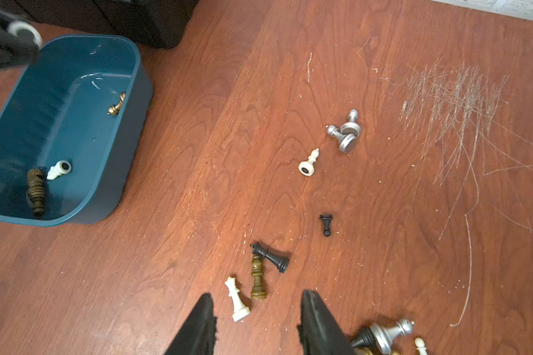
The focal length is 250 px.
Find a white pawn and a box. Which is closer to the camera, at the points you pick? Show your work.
White pawn: at (309, 162), depth ≈ 31.2 cm
Box: at (54, 121), depth ≈ 36.8 cm
Comparison: 31.2 < 36.8
Answer: white pawn
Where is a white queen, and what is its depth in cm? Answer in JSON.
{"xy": [237, 299], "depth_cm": 26.7}
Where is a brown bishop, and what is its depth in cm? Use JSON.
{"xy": [258, 279], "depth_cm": 27.4}
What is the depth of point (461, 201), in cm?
29.4
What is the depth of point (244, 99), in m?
0.365
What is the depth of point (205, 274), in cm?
28.8
